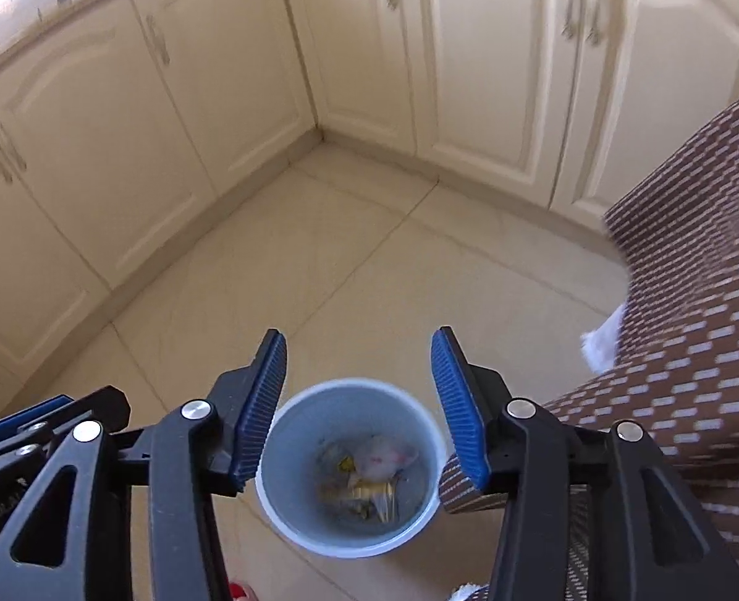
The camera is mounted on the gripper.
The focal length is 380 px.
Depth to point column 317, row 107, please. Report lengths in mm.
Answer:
1149
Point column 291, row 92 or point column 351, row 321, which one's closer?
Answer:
point column 351, row 321
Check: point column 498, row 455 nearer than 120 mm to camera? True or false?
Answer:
true
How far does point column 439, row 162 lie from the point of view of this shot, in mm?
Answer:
1003
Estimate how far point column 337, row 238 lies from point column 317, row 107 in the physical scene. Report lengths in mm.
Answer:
493
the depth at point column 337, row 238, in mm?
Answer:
1024
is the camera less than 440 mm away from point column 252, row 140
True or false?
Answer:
false
